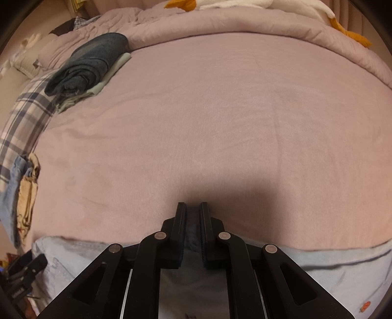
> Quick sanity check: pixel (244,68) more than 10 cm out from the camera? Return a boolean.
True
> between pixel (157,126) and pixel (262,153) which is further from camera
pixel (157,126)
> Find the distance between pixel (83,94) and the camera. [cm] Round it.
26
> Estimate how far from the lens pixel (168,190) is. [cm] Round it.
13
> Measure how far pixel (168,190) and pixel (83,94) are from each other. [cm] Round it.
35
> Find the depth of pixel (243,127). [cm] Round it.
14
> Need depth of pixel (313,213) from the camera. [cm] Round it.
9
